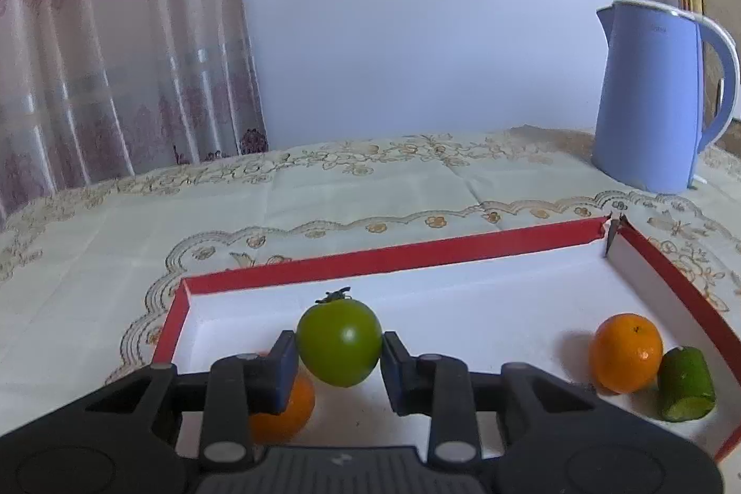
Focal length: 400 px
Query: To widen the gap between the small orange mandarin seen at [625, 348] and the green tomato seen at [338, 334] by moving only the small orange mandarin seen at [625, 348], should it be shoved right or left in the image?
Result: right
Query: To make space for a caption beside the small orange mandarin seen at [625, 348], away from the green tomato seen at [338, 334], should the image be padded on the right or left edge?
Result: right
